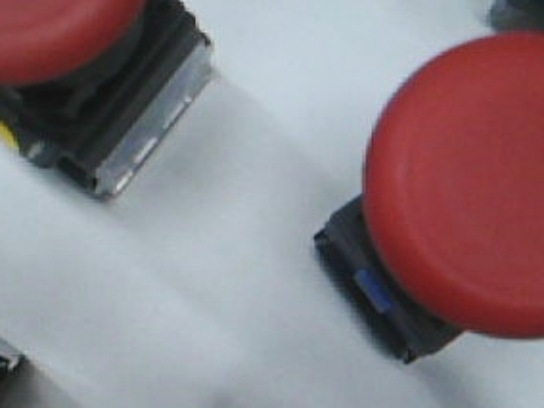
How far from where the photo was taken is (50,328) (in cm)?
18.7

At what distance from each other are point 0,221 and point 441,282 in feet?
0.35

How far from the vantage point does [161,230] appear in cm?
19.0

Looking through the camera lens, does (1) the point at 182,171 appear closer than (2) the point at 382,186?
No

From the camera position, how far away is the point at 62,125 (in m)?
0.15

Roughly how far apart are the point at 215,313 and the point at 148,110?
0.144ft

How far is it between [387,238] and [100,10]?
1.80 inches

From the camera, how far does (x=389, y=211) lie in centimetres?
11.5

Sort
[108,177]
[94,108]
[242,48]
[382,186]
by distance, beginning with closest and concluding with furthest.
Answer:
[382,186] < [94,108] < [108,177] < [242,48]

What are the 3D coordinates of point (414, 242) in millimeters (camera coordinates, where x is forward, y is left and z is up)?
(114, -17, -5)

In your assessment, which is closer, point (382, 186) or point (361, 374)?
point (382, 186)

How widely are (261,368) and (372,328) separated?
0.02 m

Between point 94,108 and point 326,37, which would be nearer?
point 94,108

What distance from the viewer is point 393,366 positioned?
0.18 m

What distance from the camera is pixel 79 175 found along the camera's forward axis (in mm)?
172

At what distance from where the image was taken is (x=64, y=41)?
0.12 meters

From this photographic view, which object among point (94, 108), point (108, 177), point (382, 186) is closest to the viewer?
point (382, 186)

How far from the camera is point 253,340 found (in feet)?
0.61

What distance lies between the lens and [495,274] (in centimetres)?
11.3

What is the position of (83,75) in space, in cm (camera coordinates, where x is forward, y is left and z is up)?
(13.9, 2.8, 1.9)

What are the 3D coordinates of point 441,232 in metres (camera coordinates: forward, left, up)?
(0.114, -0.020, -0.004)

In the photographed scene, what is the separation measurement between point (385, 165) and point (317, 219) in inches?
2.93

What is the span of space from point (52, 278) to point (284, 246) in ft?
0.15
